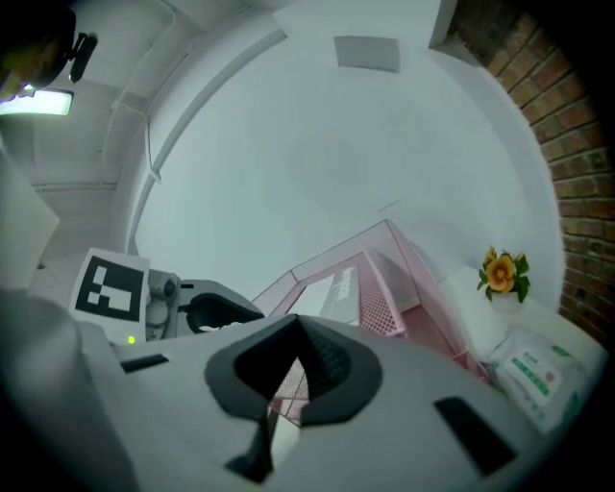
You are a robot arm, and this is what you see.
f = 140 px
Input: Which of these two is further from the camera: the spot at pixel (195, 234), the spot at pixel (253, 245)?
Output: The spot at pixel (195, 234).
Input: Which of these two is further from the camera: the spot at pixel (185, 181), the spot at pixel (227, 148)?
Output: The spot at pixel (185, 181).
Input: The spot at pixel (331, 229) to the spot at pixel (227, 148), how far?
Output: 56.0 cm.
